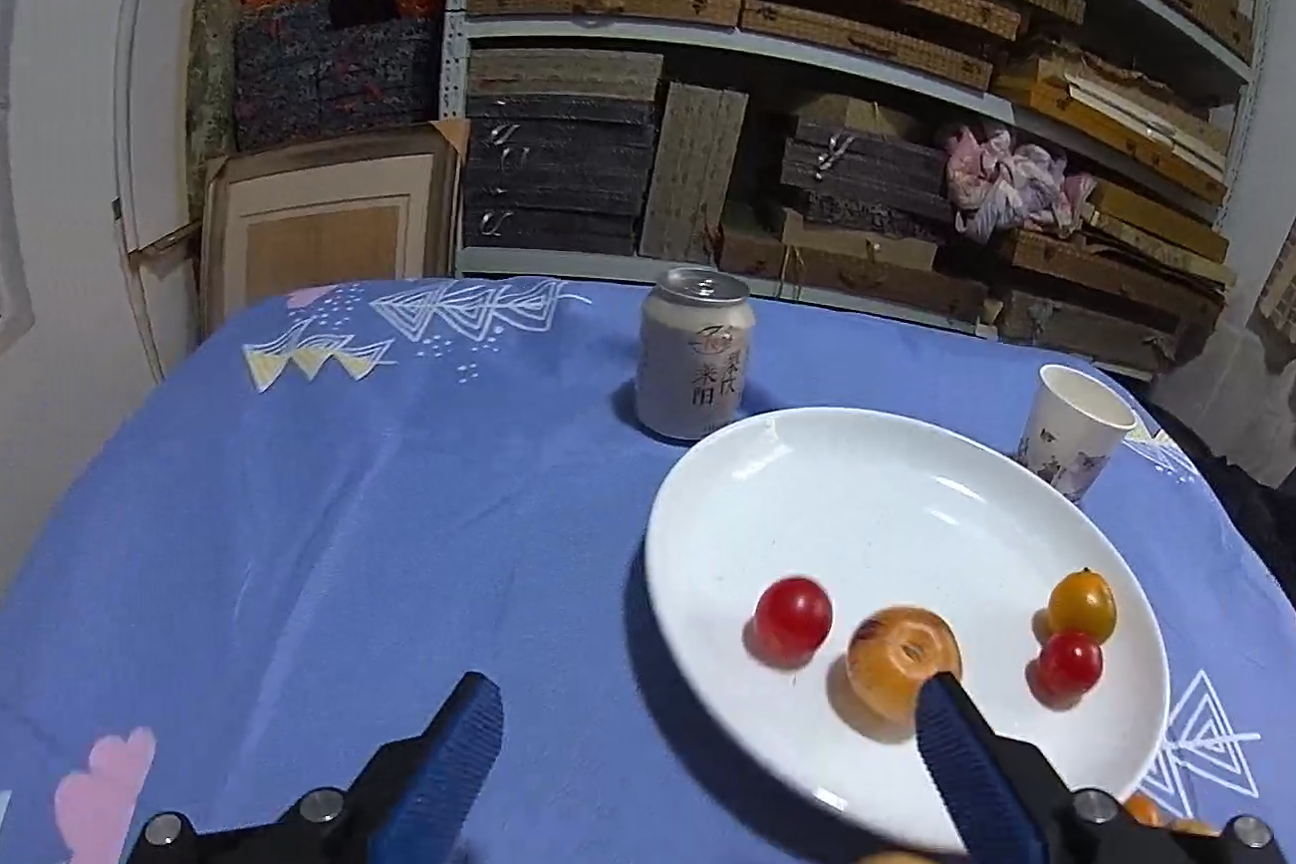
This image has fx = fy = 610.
If I poke the cup on its right side, will it slide toward the centre of the photo?
yes
Project the centers of the cup and the small round red tomato @ (796,610) onto the image's horizontal axis. Which end of the resulting interval, left or right, comes from the cup?
right
